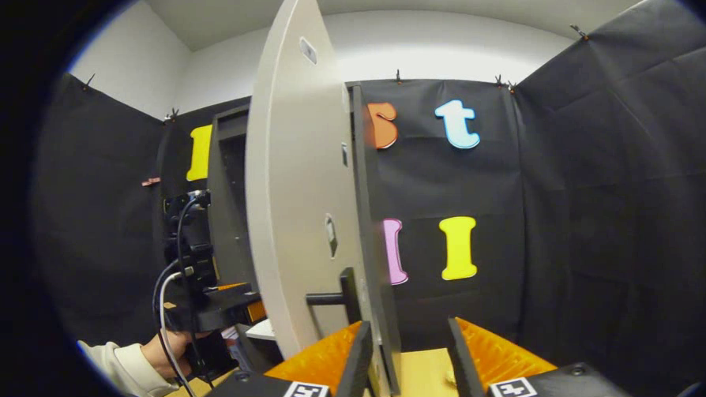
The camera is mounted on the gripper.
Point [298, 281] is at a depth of 15 cm.
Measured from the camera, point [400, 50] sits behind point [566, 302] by 49 cm.
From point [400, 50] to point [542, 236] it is 112 cm.
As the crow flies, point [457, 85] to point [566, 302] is 103 cm.
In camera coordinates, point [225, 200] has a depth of 49 cm.
